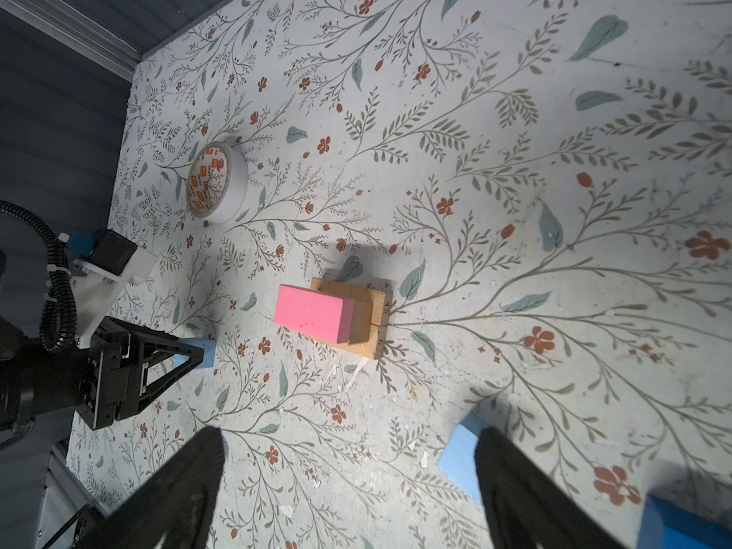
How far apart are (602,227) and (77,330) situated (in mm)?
382

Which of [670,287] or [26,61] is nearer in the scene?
[670,287]

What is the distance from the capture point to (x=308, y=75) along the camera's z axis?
0.328 meters

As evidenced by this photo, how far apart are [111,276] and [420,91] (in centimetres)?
30.0

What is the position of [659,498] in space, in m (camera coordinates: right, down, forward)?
(0.148, 0.106, 0.166)

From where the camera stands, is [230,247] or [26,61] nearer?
[230,247]

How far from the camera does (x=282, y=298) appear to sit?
0.231 metres

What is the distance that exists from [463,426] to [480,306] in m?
0.074

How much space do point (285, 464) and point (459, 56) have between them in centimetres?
36.1

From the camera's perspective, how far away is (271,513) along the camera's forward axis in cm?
28.6

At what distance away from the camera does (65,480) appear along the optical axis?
0.515m

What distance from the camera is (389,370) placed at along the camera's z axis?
24.5cm

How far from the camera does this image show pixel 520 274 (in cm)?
20.7

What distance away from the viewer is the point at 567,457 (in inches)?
7.31

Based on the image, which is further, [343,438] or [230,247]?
[230,247]

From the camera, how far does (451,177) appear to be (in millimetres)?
238

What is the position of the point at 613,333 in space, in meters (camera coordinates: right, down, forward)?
(0.139, 0.031, 0.182)

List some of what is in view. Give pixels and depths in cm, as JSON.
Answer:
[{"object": "pink bar", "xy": [309, 311], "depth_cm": 21.6}, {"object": "tan bars", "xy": [380, 314], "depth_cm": 23.8}]
